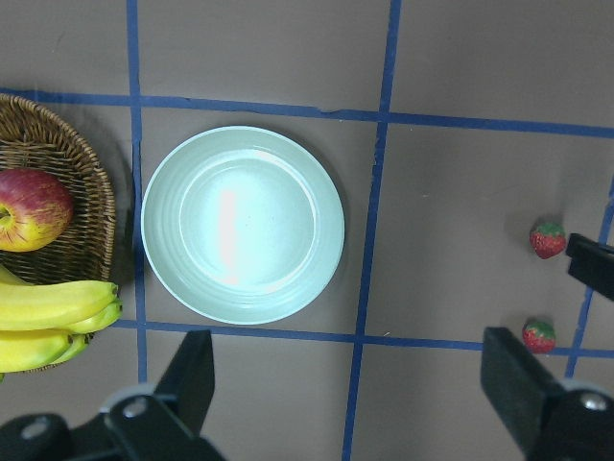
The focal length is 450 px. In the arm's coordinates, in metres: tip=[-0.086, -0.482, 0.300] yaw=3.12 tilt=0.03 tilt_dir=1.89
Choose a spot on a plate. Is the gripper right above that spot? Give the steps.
Plate: at (242, 215)
Spot straight below the gripper: (330, 200)
Gap right in the picture ~ -0.089 m
Gap up in the picture ~ -0.016 m
Picture right, in the arm's axes = (cos(yaw), sin(yaw)) = (cos(3.12), sin(3.12)) = (-1.000, 0.022)
Picture up, in the arm's axes = (-sin(yaw), cos(yaw)) = (-0.022, -1.000)
Move = gap right * picture right + gap up * picture up = -0.089 * (-1.000, 0.022) + (-0.016) * (-0.022, -1.000) = (0.089, 0.014) m
New position = tip + move = (-0.086, -0.482) + (0.089, 0.014) = (0.003, -0.468) m
Length of the move = sqrt(0.089**2 + 0.014**2) = 0.090 m
Lined up (within 0.02 m)? 0.090 >= 0.02, so no
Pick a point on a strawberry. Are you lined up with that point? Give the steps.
Strawberry: at (547, 239)
Spot straight below the gripper: (330, 200)
Gap right in the picture ~ 0.209 m
Gap up in the picture ~ -0.040 m
Picture right, in the arm's axes = (cos(yaw), sin(yaw)) = (cos(3.12), sin(3.12)) = (-1.000, 0.022)
Picture up, in the arm's axes = (-sin(yaw), cos(yaw)) = (-0.022, -1.000)
Move = gap right * picture right + gap up * picture up = 0.209 * (-1.000, 0.022) + (-0.040) * (-0.022, -1.000) = (-0.208, 0.045) m
New position = tip + move = (-0.086, -0.482) + (-0.208, 0.045) = (-0.294, -0.437) m
Length of the move = sqrt((-0.208)**2 + 0.045**2) = 0.213 m
Lined up (within 0.02 m)? 0.213 >= 0.02, so no
